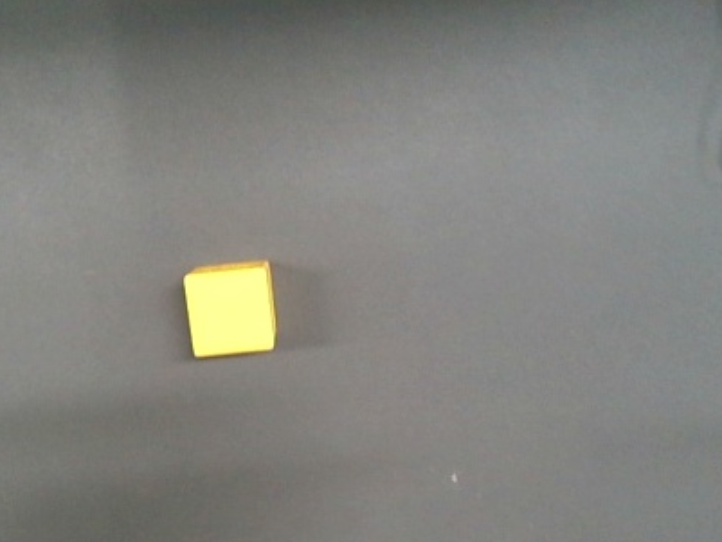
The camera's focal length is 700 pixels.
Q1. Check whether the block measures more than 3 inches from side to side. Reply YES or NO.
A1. NO

